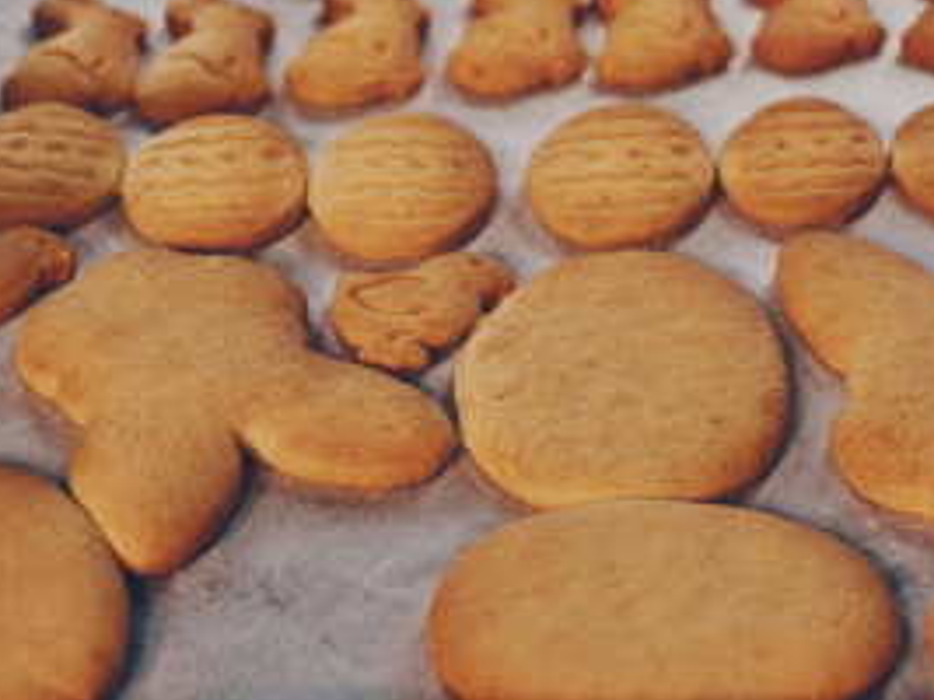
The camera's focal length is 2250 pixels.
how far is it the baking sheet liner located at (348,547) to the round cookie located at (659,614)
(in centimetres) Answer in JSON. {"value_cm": 7.1}
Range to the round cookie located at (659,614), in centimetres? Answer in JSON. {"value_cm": 43.5}
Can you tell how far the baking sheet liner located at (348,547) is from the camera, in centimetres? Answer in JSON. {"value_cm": 46.6}
